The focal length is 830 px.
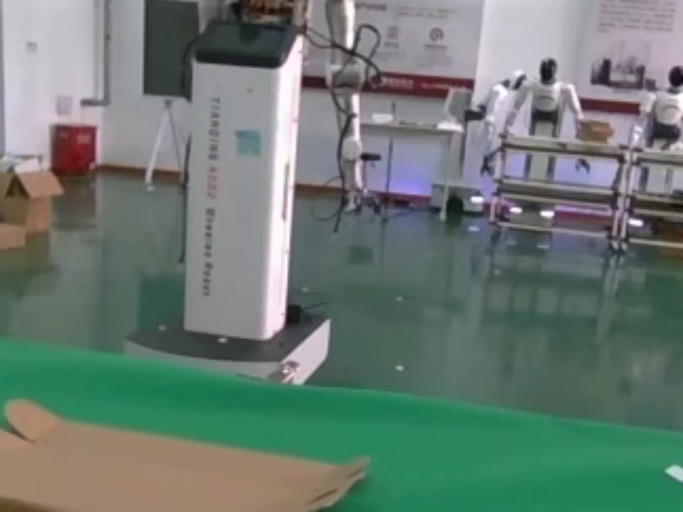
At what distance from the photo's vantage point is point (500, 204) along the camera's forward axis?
6.240 m

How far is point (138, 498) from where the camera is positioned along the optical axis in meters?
0.508

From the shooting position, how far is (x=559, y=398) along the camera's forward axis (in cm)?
310.5

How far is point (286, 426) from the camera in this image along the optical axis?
0.708 m

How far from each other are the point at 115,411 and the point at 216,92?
190.3 centimetres

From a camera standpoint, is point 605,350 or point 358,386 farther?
point 605,350

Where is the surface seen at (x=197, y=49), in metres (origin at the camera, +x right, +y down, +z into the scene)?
(-0.418, -0.598, 2.508)

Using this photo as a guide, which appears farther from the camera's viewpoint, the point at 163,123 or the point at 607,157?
the point at 163,123

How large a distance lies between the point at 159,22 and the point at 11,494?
668.7 centimetres

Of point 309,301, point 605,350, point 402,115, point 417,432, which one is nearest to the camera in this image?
point 417,432

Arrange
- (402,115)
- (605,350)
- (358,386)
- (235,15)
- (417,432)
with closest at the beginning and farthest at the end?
(417,432)
(235,15)
(358,386)
(605,350)
(402,115)

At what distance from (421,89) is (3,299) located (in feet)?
12.533

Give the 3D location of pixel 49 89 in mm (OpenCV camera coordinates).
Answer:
(-2297, -1297, 6769)

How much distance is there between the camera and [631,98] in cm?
634.6

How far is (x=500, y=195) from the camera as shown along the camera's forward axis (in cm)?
617.6

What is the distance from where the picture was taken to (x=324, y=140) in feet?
19.901

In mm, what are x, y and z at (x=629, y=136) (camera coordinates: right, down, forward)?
(2213, -914, 6387)

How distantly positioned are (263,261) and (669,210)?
4289 millimetres

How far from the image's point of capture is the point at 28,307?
148.09 inches

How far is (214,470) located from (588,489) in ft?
0.927

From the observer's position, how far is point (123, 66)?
275.44 inches

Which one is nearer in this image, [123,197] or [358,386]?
[358,386]

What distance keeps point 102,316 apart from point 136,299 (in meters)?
0.293
